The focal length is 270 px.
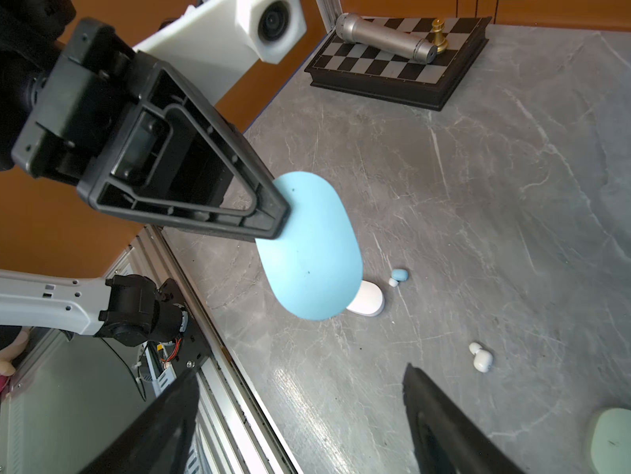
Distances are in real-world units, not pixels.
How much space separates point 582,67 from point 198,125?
0.545 metres

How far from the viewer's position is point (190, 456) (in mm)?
383

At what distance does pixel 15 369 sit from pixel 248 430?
73.1 centimetres

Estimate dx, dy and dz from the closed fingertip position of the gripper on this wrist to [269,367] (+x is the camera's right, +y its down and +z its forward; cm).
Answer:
(-6.6, 13.1, 29.7)

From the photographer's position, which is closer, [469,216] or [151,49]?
[151,49]

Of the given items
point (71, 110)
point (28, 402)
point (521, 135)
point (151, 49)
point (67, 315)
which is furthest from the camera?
point (28, 402)

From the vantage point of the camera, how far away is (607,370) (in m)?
0.268

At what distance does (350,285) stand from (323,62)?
23.83 inches

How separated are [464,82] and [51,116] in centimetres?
54.5

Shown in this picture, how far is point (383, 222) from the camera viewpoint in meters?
0.415

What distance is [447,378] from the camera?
1.015 feet

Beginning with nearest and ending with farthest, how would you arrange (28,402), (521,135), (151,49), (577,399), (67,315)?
(151,49) < (577,399) < (67,315) < (521,135) < (28,402)

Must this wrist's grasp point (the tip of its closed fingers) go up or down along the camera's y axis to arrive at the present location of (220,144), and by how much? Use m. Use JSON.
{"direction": "up", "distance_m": 0.086}

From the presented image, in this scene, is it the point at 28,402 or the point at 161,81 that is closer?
the point at 161,81

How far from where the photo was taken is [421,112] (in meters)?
0.469

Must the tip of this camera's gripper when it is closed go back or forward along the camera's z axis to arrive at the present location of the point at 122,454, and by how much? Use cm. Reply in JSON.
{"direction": "back", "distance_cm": 3.6}

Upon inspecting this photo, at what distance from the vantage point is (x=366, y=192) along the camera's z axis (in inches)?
17.67

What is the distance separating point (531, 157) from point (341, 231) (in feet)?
1.297

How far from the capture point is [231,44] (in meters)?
0.143

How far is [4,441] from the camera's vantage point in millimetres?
556

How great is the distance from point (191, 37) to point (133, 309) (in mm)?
388

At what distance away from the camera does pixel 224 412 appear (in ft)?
1.290

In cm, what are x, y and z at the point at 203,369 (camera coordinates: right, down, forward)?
(-18.8, 20.5, 43.7)

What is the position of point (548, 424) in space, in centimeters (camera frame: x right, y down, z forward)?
(22.0, 16.6, 26.8)

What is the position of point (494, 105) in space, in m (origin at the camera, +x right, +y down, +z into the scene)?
(0.275, -0.190, 0.422)

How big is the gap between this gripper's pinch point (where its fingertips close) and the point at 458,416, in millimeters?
48
